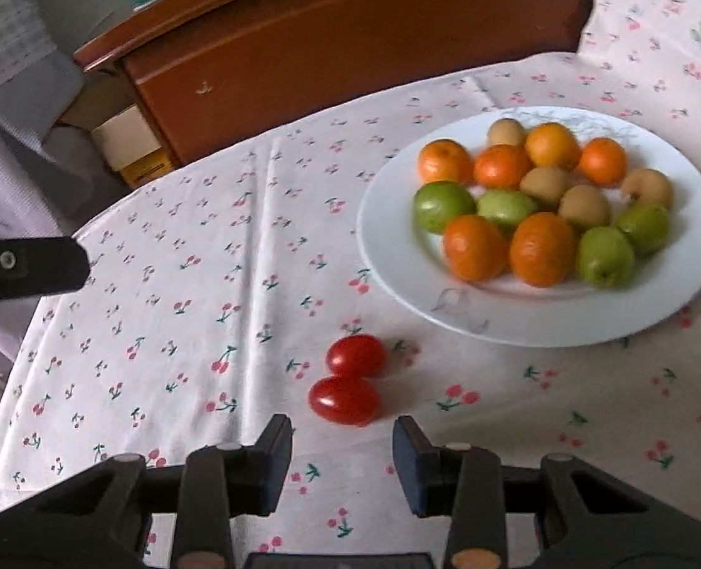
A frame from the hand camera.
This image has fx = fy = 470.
What's the camera depth reading for the spot at pixel (199, 394)? 9.0 inches
Let me know the depth of the spot at pixel (144, 401). 9.4 inches
Could you check which is nearer to the camera, the spot at pixel (518, 433) or the spot at pixel (186, 498)? The spot at pixel (186, 498)
